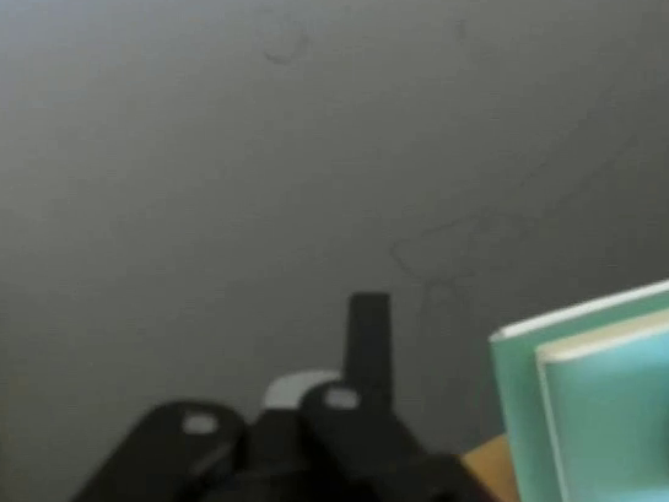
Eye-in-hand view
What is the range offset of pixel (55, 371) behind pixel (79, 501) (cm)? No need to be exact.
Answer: 28 centimetres.
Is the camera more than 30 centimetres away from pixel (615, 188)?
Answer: Yes.
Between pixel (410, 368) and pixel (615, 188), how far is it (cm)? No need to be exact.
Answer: 13 centimetres.
